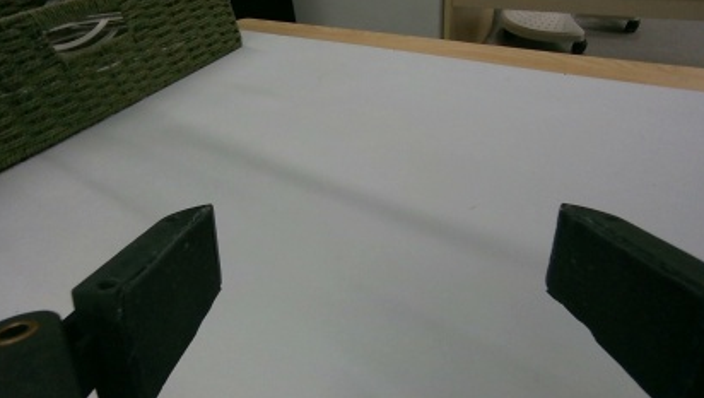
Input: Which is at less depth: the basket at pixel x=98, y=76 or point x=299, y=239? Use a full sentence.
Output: Between the basket at pixel x=98, y=76 and point x=299, y=239, the lens is nearest to point x=299, y=239.
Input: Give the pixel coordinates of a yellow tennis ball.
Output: I can't find the yellow tennis ball in this picture.
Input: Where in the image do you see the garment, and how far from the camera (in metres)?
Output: This photo doesn't show any garment.
